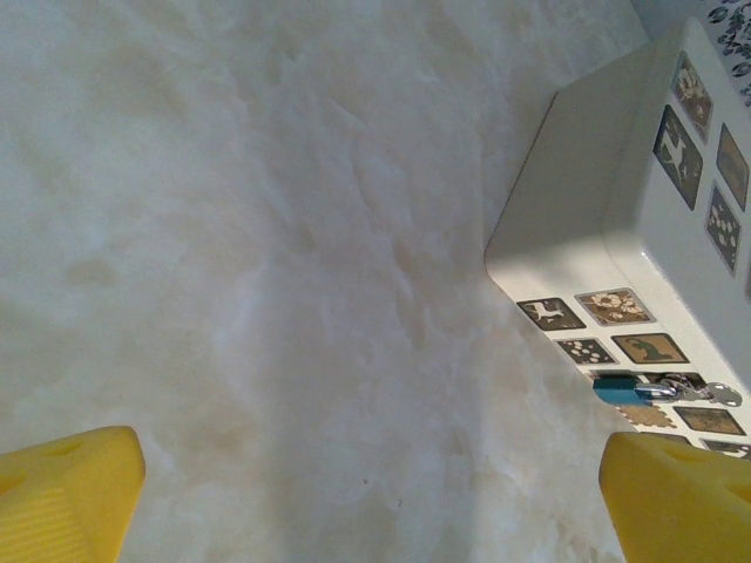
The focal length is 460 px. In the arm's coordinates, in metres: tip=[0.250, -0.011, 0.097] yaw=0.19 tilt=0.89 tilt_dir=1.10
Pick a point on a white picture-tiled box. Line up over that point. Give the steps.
White picture-tiled box: pixel (624, 211)
Going straight down, the gripper lands at: (222, 422)
Offset right in the picture: about 0.135 m
Offset up in the picture: about 0.085 m
Picture right, in the arm's axes = (cos(yaw), sin(yaw)) = (cos(0.19), sin(0.19)) = (0.982, 0.189)
Picture up, in the arm's axes = (-sin(yaw), cos(yaw)) = (-0.189, 0.982)
Move = offset right * picture right + offset up * picture up = 0.135 * (0.982, 0.189) + 0.085 * (-0.189, 0.982) = (0.117, 0.109) m
Goal = tip + move = (0.250, -0.011) + (0.117, 0.109) = (0.367, 0.098) m
Length of the move = sqrt(0.117^2 + 0.109^2) = 0.160 m
Lined up before moving (within 0.02 m)? 0.160 >= 0.02, so no
